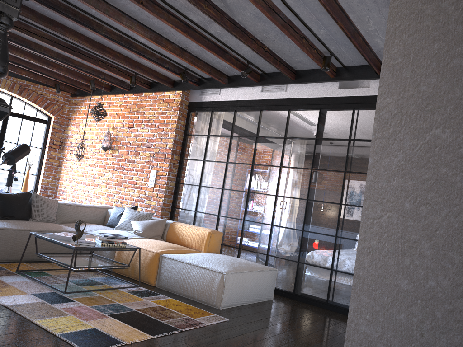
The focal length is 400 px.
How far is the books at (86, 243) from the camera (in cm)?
371.7
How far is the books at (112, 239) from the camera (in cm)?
398.4
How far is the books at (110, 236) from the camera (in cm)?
396.9
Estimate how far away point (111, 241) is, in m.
3.952
